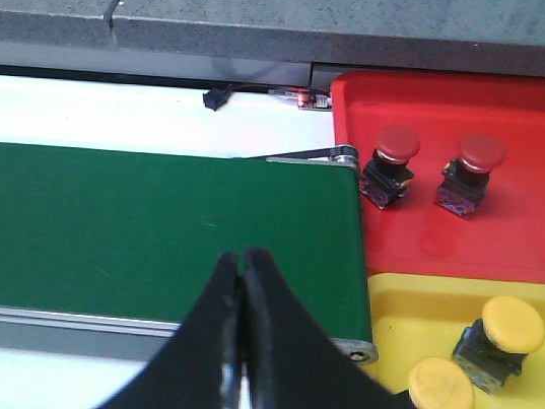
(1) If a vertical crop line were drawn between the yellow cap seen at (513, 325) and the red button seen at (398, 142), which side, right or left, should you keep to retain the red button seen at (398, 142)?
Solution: left
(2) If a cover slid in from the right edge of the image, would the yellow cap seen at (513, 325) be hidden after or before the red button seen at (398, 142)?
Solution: before
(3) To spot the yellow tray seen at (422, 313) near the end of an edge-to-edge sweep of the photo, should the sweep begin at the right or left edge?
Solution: left
